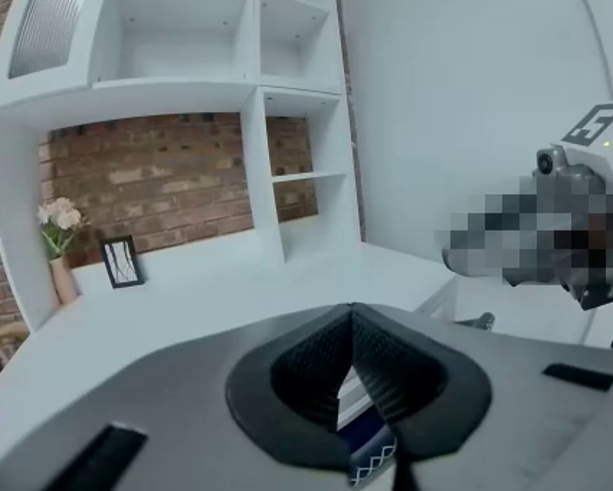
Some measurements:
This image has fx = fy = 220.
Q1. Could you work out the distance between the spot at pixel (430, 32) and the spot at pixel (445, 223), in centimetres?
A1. 75.8 centimetres

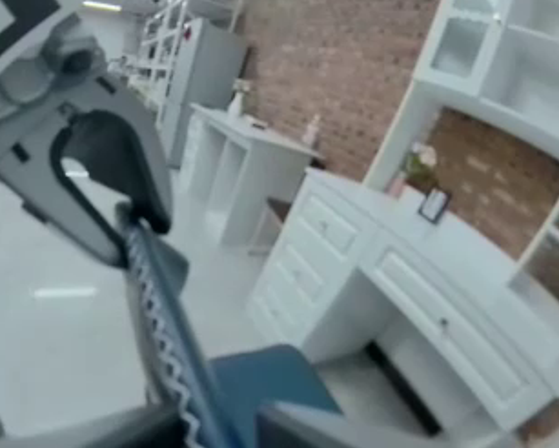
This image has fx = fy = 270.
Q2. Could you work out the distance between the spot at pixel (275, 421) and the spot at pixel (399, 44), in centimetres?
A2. 191.9 centimetres

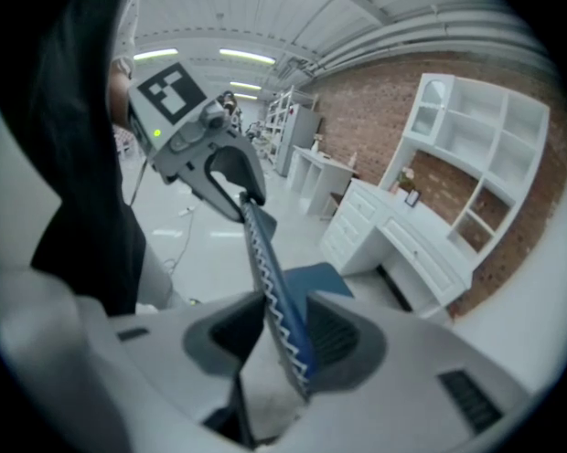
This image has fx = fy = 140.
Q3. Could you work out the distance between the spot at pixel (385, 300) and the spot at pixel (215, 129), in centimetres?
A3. 158.9 centimetres

